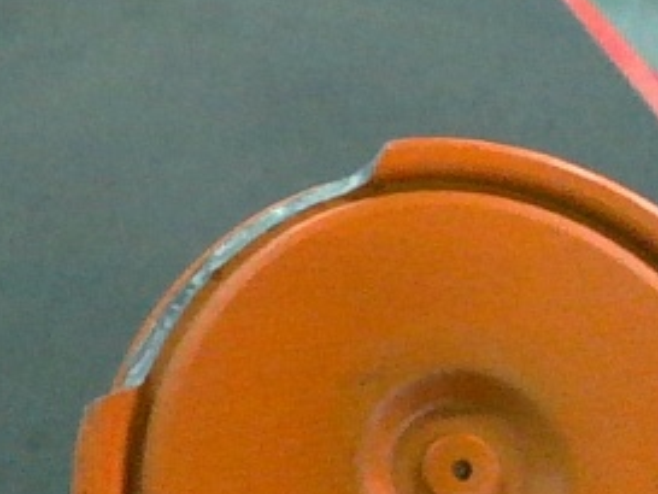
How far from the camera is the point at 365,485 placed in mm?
67

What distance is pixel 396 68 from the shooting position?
856 millimetres

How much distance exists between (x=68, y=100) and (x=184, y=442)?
72.2cm

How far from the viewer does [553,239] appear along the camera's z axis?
0.07 metres

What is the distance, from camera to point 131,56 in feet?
2.76

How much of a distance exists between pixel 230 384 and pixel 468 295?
1.8 centimetres

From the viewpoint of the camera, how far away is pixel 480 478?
67mm

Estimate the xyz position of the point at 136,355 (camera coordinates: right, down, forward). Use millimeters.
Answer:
(-14, 8, 71)

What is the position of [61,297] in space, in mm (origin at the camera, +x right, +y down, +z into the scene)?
(-142, 27, 508)

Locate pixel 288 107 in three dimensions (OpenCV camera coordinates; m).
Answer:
(-0.033, -0.109, 0.765)

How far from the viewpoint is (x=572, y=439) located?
0.07m

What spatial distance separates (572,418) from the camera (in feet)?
0.22

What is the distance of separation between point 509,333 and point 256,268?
1.8 centimetres

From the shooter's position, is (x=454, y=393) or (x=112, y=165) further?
(x=112, y=165)

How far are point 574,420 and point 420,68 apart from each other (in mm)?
812

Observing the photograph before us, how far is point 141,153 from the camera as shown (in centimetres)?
67.4

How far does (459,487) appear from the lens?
6.7 centimetres

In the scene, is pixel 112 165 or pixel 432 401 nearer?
pixel 432 401
